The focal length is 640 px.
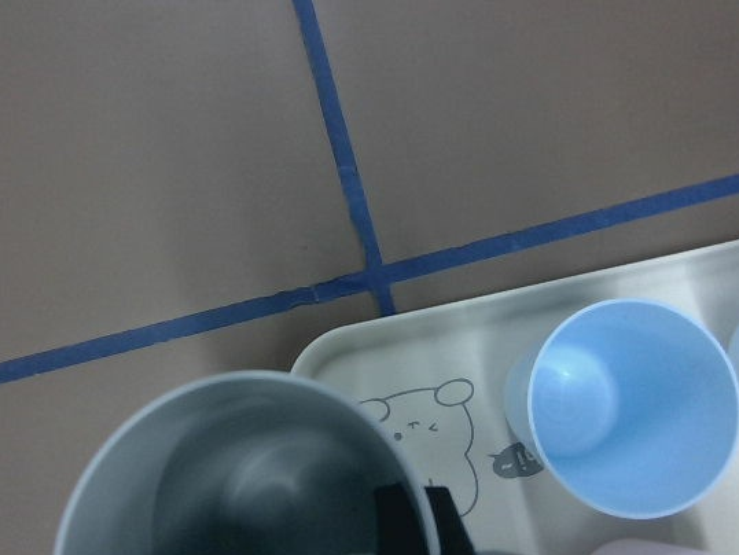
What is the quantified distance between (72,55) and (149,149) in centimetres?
6.2

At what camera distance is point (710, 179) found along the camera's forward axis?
320mm

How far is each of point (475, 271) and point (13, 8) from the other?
0.861ft

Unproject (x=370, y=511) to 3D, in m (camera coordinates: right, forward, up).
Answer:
(0.000, 0.205, -0.076)

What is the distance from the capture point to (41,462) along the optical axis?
280mm

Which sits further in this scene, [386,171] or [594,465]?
[386,171]

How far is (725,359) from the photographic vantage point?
22.0 cm

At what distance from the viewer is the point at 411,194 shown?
311 mm

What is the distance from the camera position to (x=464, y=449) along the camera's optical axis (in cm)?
28.7

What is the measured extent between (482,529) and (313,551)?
10.3 centimetres

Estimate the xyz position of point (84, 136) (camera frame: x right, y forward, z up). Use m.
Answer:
(-0.137, 0.308, 0.068)

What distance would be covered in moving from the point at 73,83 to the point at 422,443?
0.789ft

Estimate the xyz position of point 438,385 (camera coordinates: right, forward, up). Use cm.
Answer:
(3.2, 29.2, -5.0)

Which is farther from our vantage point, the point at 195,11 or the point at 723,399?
the point at 195,11

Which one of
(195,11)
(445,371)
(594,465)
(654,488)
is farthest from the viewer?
(195,11)

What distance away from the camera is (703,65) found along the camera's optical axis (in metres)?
0.331

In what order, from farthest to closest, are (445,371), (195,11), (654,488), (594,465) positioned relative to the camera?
1. (195,11)
2. (445,371)
3. (594,465)
4. (654,488)

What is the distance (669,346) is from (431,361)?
10.1 centimetres

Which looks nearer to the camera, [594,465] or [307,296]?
[594,465]

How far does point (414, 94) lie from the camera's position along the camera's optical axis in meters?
0.320

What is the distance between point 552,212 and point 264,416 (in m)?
0.191

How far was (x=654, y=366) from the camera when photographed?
25.4 centimetres

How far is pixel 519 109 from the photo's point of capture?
0.322 meters
